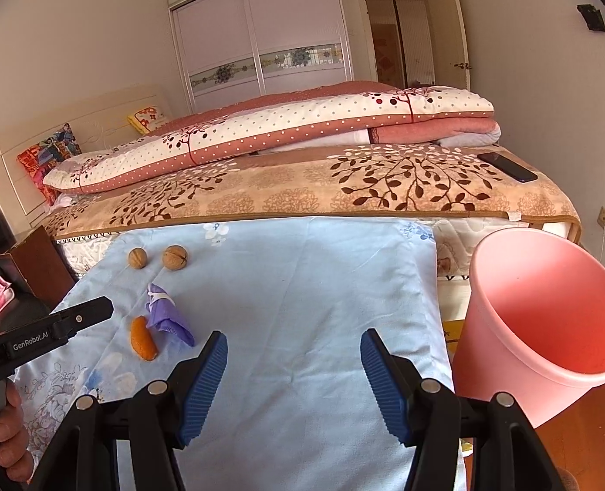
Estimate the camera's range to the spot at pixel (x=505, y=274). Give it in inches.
10.9in
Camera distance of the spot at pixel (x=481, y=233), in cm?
44.4cm
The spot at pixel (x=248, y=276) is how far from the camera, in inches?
12.4in
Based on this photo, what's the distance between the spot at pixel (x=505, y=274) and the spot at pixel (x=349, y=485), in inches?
12.1in
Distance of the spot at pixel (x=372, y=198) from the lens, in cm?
45.6cm
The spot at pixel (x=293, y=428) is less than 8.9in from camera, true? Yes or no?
Yes
